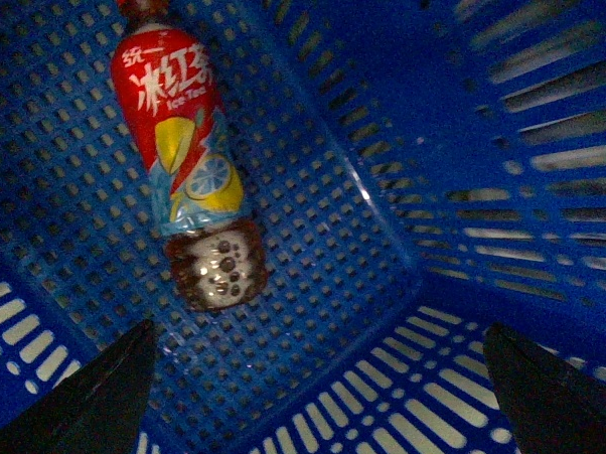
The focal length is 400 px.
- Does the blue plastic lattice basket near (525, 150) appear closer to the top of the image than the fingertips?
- Yes.
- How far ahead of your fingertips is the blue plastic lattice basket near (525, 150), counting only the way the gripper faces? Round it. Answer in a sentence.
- Along where the gripper points, the separation between its tips and the blue plastic lattice basket near (525, 150) is 11 cm.
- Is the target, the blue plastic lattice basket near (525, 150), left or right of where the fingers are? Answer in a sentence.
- Aligning the TCP with the blue plastic lattice basket near (525, 150) requires a shift to the right.
